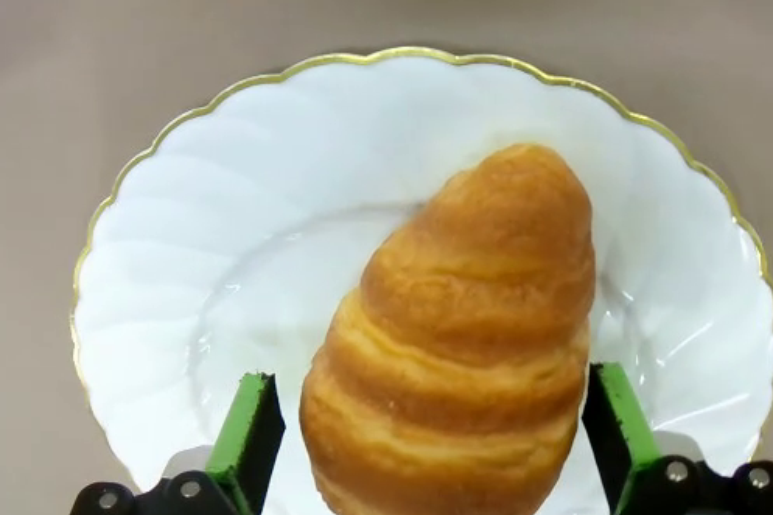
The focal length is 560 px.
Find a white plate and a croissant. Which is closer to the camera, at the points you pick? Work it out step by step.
White plate: at (234, 234), depth ≈ 13.9 cm
Croissant: at (444, 389), depth ≈ 11.1 cm
Comparison: 11.1 < 13.9
Closer: croissant
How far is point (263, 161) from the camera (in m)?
0.13
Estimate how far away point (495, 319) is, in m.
0.11
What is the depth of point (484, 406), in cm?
11.1
